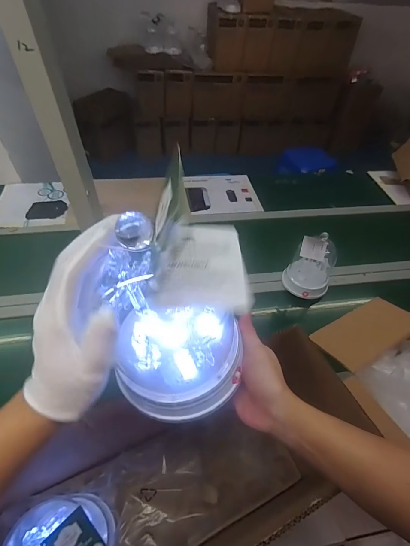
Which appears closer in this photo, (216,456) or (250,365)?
(250,365)

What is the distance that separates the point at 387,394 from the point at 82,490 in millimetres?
613

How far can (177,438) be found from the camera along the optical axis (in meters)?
0.60

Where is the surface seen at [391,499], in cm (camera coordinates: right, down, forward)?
(18.0, 21.9, 25.9)

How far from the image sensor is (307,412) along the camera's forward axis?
0.951ft

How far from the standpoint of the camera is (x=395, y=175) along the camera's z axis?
1.47 m

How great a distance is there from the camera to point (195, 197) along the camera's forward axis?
128.3 cm

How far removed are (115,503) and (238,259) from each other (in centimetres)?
57.8

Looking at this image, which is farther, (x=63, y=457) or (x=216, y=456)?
(x=216, y=456)

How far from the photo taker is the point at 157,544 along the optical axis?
0.48 meters

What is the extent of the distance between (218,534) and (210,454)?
13.4 cm

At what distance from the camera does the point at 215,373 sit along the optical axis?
28.6 cm

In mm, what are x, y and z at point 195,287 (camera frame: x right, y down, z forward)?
(-6, 10, 186)

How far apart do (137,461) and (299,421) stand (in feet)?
1.32

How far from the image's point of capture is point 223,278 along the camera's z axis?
7.59 inches

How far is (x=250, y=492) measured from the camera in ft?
1.82

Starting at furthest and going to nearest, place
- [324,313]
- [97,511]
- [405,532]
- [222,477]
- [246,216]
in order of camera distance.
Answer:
1. [246,216]
2. [324,313]
3. [222,477]
4. [97,511]
5. [405,532]

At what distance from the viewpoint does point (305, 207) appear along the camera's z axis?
1312 mm

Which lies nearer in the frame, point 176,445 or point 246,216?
point 176,445

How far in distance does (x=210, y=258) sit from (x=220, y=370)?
13.9 centimetres

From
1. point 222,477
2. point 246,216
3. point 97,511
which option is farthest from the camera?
point 246,216

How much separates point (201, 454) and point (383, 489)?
16.49 inches

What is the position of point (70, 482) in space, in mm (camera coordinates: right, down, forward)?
(-261, 406, 528)
